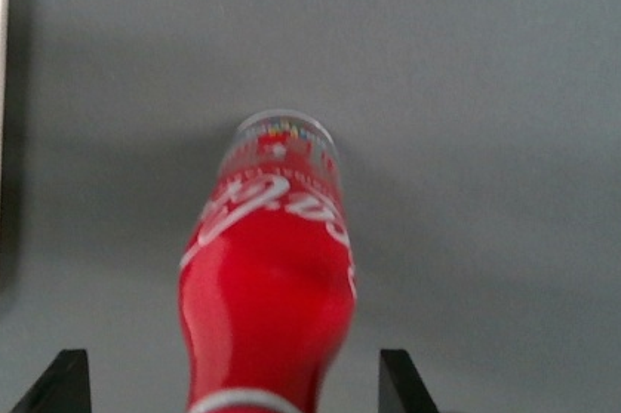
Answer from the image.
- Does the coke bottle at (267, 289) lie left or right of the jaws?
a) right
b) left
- a
